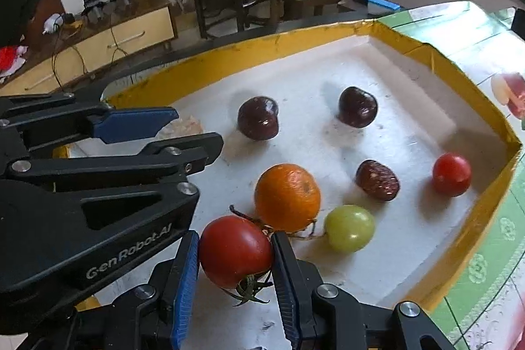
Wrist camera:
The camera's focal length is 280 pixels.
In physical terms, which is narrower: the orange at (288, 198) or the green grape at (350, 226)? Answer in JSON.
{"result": "green grape"}
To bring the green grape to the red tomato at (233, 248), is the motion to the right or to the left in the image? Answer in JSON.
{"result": "left"}
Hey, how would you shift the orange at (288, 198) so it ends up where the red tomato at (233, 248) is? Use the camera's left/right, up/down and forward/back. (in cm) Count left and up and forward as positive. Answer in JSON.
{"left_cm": 2.7, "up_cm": -1.7, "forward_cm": -2.4}
